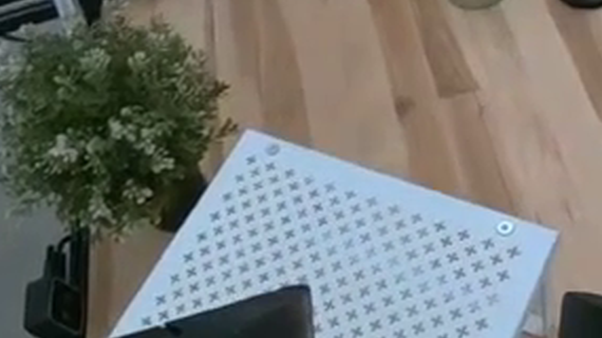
Estimate the camera's range to point column 415, row 148. Roughly is fine. Say it as you would aloud.
=> sixty-three centimetres
For this image, determine the depth of point column 176, row 303. Roughly is fine. Say it as you would aloud.
=> forty-four centimetres
Depth estimate for point column 417, row 317, please. Roughly is fine. Say it as you would aloud.
=> thirty-eight centimetres
Depth of point column 322, row 142 from the viewer? Roughly is fine. Say it as you would aloud.
=> sixty-seven centimetres
Find the depth of point column 161, row 176. Roughly is fine. Say it as you would aloud.
=> fifty-two centimetres
Depth reading at point column 539, row 113? Roughly is fine. Say it as you would aloud.
=> sixty-one centimetres
Report the depth value at point column 170, row 129. Roughly is fine. Say it as you would aloud.
=> fifty-one centimetres
